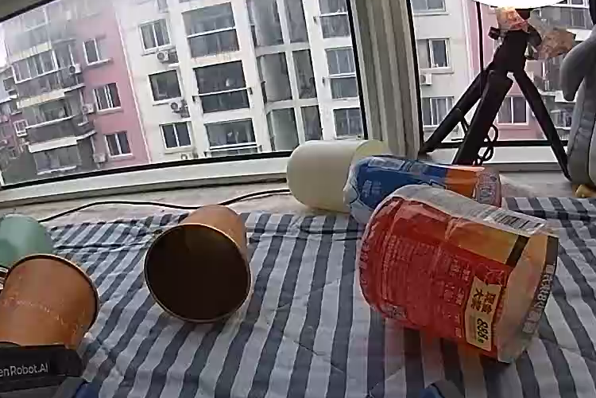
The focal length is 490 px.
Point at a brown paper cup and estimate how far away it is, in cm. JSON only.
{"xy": [199, 259], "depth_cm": 35.4}
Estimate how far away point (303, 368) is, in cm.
28.4
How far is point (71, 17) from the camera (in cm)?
62.9
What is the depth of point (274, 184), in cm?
60.9
